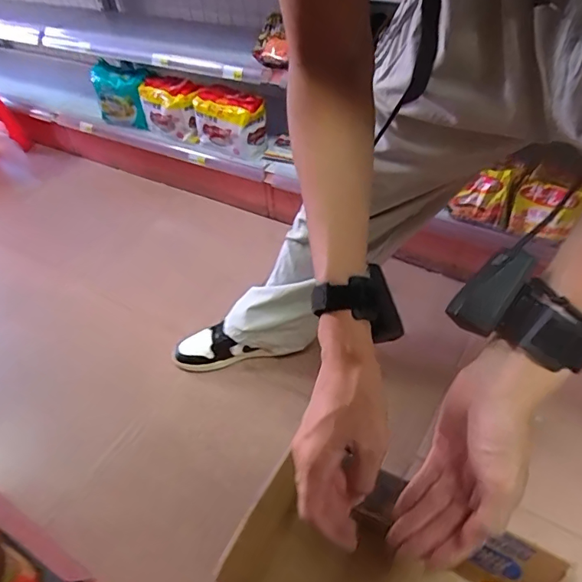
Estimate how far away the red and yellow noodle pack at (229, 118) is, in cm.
127.3
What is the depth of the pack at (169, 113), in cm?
133.9
